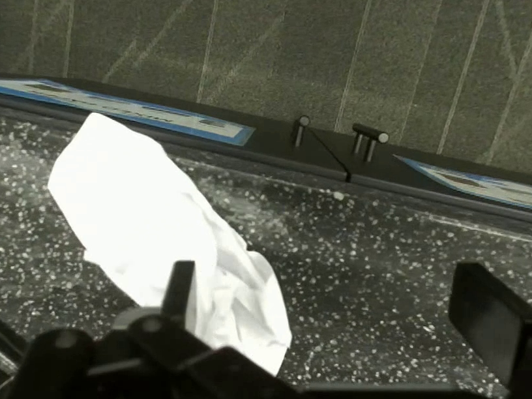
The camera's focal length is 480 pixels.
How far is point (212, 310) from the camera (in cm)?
19.7
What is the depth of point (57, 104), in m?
0.421
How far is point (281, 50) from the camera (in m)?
1.033
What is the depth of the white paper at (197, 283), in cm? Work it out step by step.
True size ≈ 14.1 cm
Opposite edges: (69, 144), (278, 370)
Size in the image = √((278 − 69)² + (370 − 144)²) = 308 px
Depth = focal length × true size / size in the image = 480 × 14.1 / 308 = 22.0 cm
